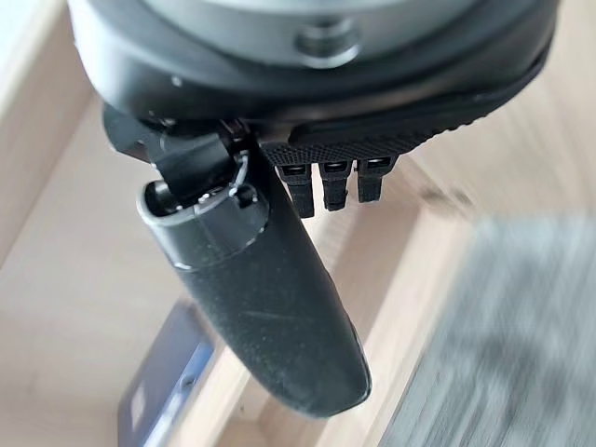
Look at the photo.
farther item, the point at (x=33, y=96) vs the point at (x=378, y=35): The point at (x=33, y=96)
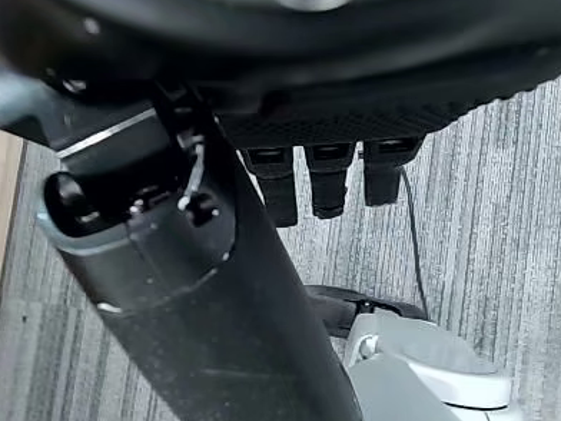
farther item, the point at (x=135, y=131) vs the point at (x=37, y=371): The point at (x=37, y=371)
